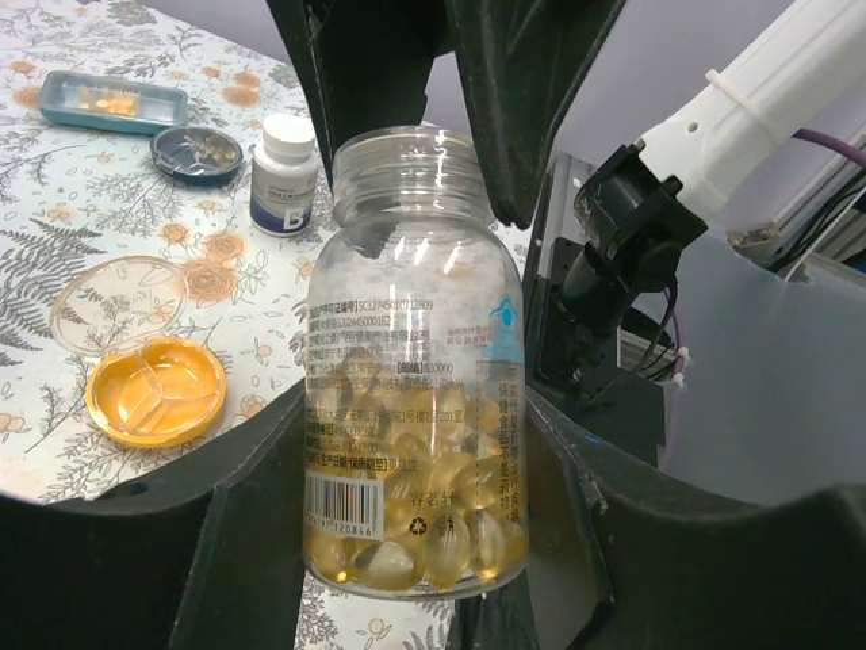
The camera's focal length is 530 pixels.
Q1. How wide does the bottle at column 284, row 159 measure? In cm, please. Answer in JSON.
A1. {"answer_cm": 4.8}

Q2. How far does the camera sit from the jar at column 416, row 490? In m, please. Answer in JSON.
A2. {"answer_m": 0.097}

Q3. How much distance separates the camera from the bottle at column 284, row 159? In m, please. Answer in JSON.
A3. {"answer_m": 0.395}

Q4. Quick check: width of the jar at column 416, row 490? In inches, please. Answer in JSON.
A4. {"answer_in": 1.8}

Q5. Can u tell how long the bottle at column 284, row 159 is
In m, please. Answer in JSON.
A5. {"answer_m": 0.094}

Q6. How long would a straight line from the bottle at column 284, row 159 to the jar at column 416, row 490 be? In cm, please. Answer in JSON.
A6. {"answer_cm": 35.1}

